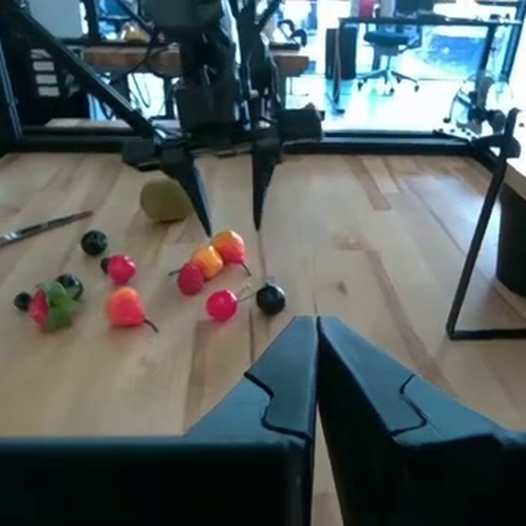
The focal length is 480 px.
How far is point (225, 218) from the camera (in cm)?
54.7
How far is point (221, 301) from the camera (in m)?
0.380
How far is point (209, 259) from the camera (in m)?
0.426
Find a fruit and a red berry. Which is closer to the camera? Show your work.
Fruit: at (124, 304), depth ≈ 36.7 cm
Red berry: at (189, 275), depth ≈ 41.4 cm
Comparison: 36.7 < 41.4
Closer: fruit
